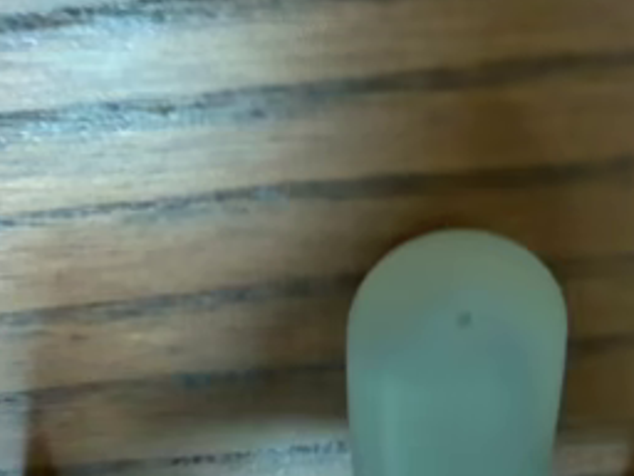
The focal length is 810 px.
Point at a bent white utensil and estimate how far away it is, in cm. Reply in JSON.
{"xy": [459, 308], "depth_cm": 7.5}
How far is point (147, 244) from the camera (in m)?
0.084
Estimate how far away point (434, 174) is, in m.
0.080
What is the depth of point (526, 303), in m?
0.076
